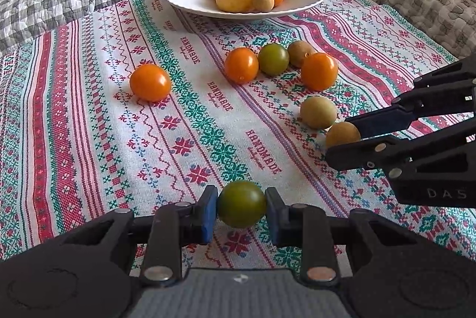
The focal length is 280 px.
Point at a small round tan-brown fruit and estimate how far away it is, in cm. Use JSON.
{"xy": [317, 110], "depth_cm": 20.4}
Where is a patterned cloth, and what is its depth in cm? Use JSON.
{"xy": [54, 142], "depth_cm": 20.4}
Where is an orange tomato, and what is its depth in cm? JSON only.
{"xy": [151, 83], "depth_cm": 22.4}
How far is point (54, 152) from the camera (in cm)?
19.9
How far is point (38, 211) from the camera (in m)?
0.162
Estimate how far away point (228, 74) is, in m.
0.243
